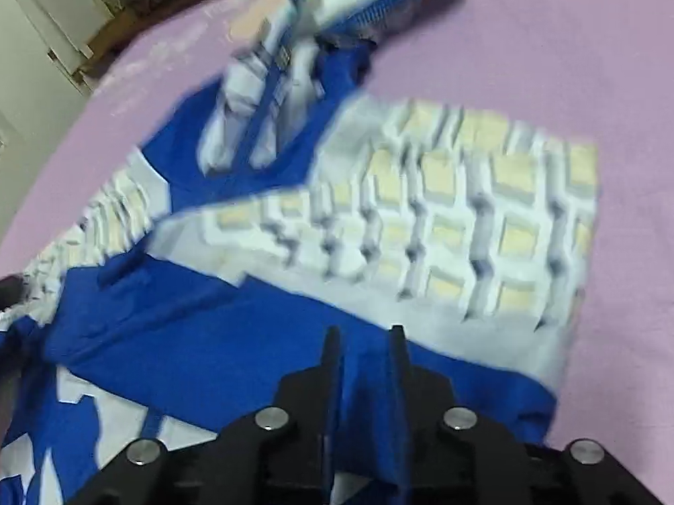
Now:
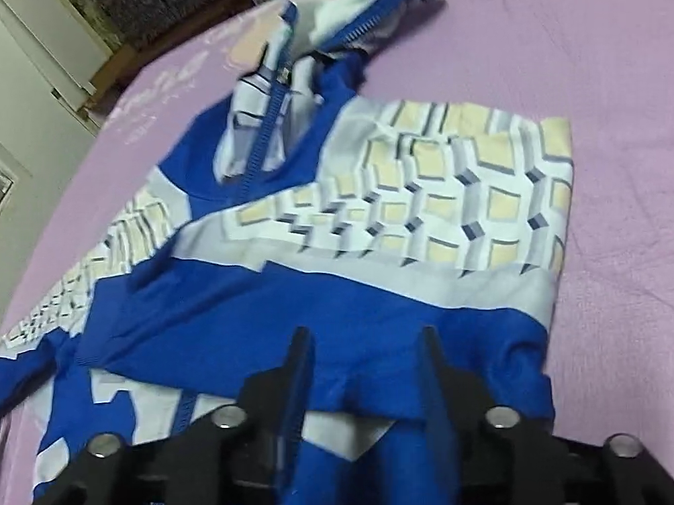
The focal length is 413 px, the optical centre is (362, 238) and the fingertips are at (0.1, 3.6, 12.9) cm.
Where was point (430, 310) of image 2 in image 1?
[427, 355]
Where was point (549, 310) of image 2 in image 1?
[561, 374]
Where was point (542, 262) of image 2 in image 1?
[560, 318]
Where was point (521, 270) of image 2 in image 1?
[535, 326]
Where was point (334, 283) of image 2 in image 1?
[319, 309]
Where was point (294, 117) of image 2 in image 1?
[290, 108]
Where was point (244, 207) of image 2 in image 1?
[227, 209]
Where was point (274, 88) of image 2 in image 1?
[272, 74]
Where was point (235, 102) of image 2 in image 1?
[228, 85]
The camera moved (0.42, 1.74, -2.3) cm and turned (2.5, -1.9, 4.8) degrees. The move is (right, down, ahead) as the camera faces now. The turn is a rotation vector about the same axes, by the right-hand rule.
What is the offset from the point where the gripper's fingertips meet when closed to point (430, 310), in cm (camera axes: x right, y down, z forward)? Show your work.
Match in image 1: (427, 355)
Lens distortion: small
Corrected for the turn = (427, 355) rotated by (-2.5, 1.9, -4.8) degrees = (453, 369)
Shift in y = 369 - 310 = 59 px
Pixels from centre = 369 - 238 = 131 px
Depth = (focal length × move down - pixels from centre × move ahead) / shift = (413 × 1.74 - 131 × (-2.3)) / 59 = (718.62 - (-301.3)) / 59 = 1019.92 / 59 = 17.3 cm
Right of the camera = (x - centre x) × depth / focal length = (430 - 362) × 17.3 / 413 = 2.8 cm
Down from the camera = (y - centre y) × depth / focal length = (310 - 238) × 17.3 / 413 = 3.0 cm
From the fingertips = (right, down, depth) - fingertips = (2.8, 3.0, 17.3) - (0.1, 3.6, 12.9) = (2.7, -0.6, 4.4) cm
Is that point where the fingertips would close? no
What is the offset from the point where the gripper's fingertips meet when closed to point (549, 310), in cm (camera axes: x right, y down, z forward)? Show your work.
Match in image 1: (561, 374)
Lens distortion: too large to triangulate
Depth by eye ≈ 13.7 cm
Right of the camera ≈ 6.8 cm
Down from the camera ≈ 2.6 cm
From the fingertips = (right, down, depth) - fingertips = (6.8, 2.6, 13.7) - (0.1, 3.6, 12.9) = (6.7, -1.0, 0.8) cm
Is that point where the fingertips would close? no
